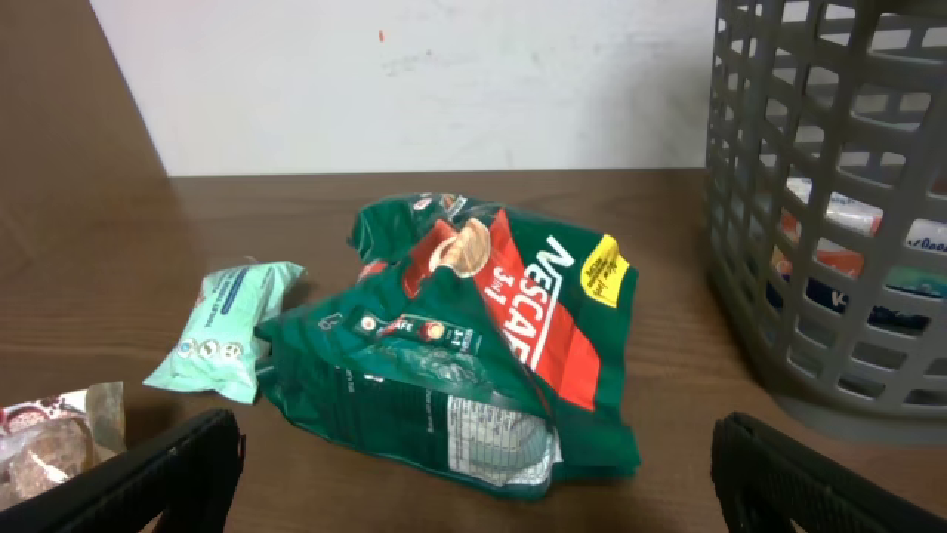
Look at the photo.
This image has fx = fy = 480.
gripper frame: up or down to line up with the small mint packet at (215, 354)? down
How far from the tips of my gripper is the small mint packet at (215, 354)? 293 millimeters
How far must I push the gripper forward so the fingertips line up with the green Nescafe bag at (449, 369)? 117 millimeters
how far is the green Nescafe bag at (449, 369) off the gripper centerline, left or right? 13 millimeters left
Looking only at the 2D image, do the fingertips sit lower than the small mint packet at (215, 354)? yes
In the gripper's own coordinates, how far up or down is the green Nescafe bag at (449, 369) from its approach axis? 75 millimeters down
